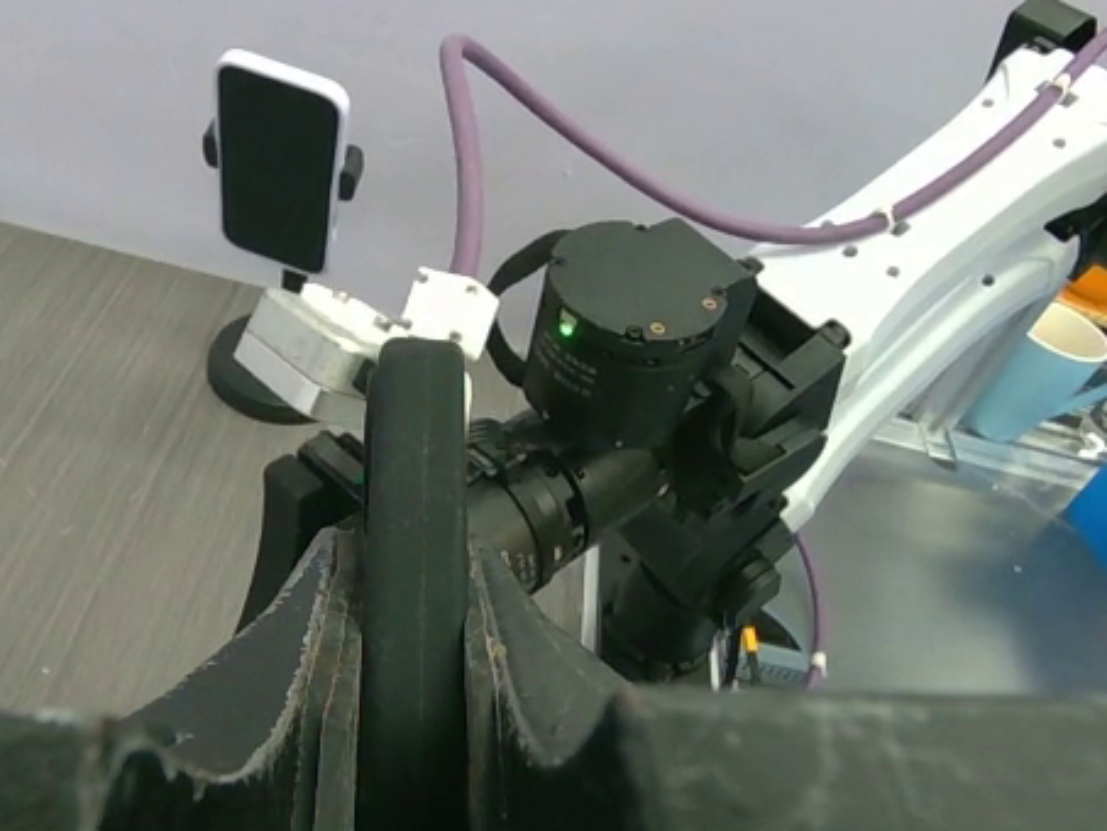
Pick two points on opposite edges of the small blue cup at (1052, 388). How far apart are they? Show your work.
Real span ~ 10.6 cm
Opposite edges: (1013, 438), (1099, 331)
Span in pixels = sqrt((1099 - 1013)**2 + (438 - 331)**2) = 137 px
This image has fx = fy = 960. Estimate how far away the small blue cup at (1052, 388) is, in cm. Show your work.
Depth = focal length * real span / span in pixels = 960 * 10.6 / 137 = 74.3 cm
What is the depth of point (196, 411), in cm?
66.9
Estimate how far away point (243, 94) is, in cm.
51.4
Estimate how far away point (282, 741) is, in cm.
6.9
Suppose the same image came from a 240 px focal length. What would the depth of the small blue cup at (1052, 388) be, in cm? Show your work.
Depth = focal length * real span / span in pixels = 240 * 10.6 / 137 = 18.6 cm
